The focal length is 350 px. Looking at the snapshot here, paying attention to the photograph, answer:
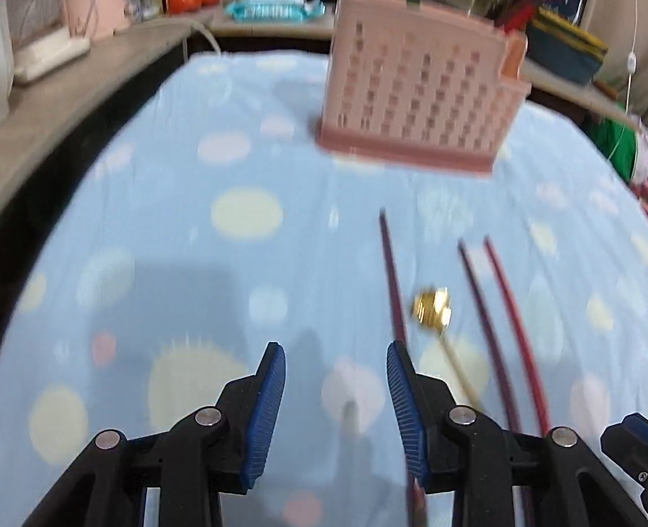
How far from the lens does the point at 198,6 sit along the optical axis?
624 millimetres

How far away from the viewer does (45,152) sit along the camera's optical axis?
0.780 ft

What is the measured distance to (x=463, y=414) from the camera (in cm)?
7.4

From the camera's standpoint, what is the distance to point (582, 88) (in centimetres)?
63.3

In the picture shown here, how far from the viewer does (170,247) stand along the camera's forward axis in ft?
0.731

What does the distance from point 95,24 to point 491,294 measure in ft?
2.429

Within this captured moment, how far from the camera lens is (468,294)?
224mm

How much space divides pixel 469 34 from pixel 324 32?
0.441m

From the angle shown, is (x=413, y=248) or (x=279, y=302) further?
(x=413, y=248)

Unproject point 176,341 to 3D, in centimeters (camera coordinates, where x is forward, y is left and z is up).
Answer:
(18.4, 8.4, -4.5)

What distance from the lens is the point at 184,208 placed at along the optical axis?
0.808ft

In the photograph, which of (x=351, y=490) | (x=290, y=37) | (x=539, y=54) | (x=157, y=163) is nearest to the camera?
(x=351, y=490)

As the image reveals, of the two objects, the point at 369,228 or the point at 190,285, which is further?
the point at 369,228

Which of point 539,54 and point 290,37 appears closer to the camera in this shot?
point 290,37

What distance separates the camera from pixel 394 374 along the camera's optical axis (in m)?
0.107

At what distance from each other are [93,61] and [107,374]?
0.468m

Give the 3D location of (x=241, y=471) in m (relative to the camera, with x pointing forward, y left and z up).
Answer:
(0.062, 0.018, -0.044)

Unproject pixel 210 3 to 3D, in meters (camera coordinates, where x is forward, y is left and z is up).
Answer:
(0.677, 0.299, 0.664)

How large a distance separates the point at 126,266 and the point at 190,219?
59 mm

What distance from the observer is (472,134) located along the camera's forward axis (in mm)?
288

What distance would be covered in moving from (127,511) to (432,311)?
7.37 inches

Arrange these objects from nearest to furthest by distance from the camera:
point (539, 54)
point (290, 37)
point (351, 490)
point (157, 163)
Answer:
point (351, 490) → point (157, 163) → point (290, 37) → point (539, 54)

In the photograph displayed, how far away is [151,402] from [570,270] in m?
0.327
